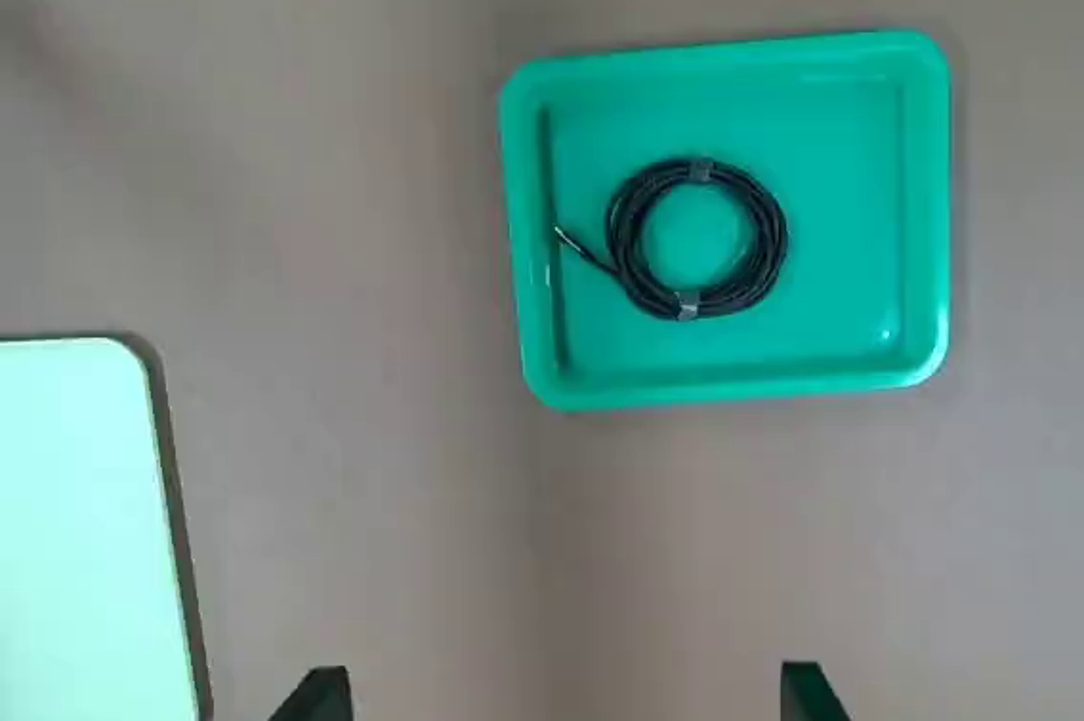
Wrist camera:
**Tell me if the emerald-green square plastic tray near (836,119) is wider than 550 mm.
Options: Yes | No**
No

**Give me the direct distance from the emerald-green square plastic tray near (836,119) to the pale mint-green tray near (96,655).
Options: 787 mm | 1728 mm**
787 mm

**checking depth order, the emerald-green square plastic tray near (836,119) or the pale mint-green tray near (96,655) nearer the camera?
Options: the pale mint-green tray | the emerald-green square plastic tray**
the emerald-green square plastic tray

